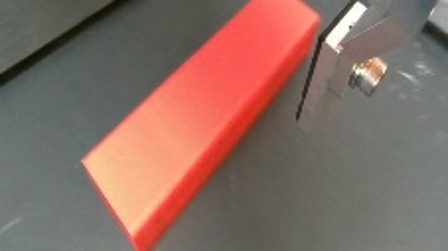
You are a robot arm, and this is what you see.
Measured end to end, the red bar seen at (147, 170) is approximately 14.9 centimetres.
